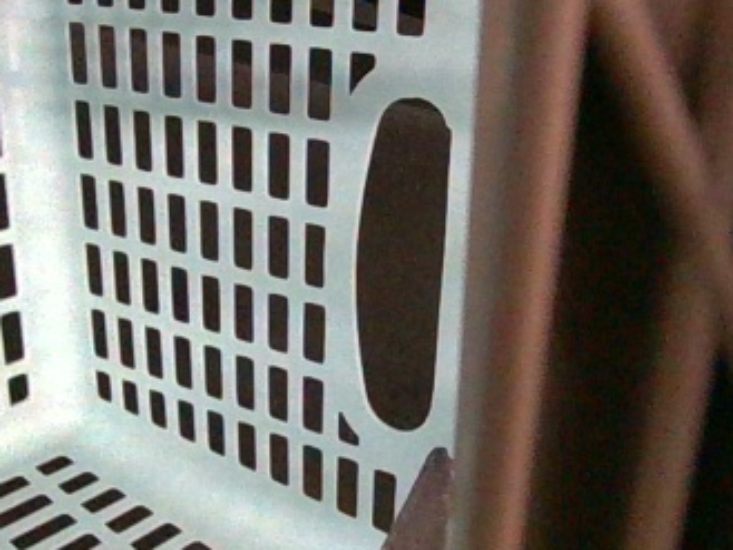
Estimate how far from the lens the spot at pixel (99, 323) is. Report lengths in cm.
Approximately 35.6 cm.
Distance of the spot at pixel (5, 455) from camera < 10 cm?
No
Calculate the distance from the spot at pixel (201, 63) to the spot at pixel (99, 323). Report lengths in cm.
Close to 12.5 cm.
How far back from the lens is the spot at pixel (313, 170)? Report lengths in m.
Estimated at 0.269 m.
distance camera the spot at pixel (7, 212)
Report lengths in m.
Maybe 0.330 m.
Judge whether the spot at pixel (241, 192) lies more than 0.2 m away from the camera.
Yes
